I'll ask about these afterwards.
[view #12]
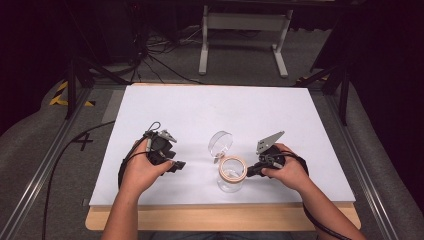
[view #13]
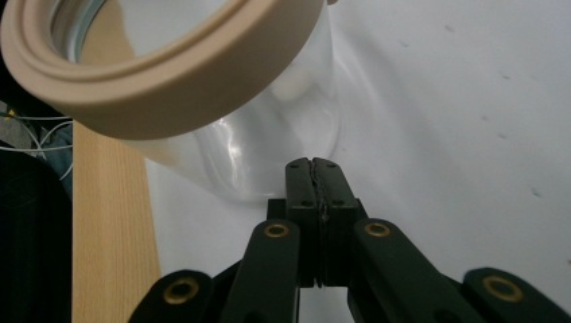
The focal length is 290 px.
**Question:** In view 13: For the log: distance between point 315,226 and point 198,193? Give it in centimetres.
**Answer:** That's roughly 9.1 cm.

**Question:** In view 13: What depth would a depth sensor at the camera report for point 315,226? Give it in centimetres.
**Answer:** Approximately 7.8 cm.

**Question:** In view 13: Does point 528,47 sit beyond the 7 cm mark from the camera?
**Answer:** Yes

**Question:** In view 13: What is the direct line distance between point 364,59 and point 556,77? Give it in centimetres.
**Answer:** About 8.2 cm apart.

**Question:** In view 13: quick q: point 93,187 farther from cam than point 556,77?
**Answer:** Yes

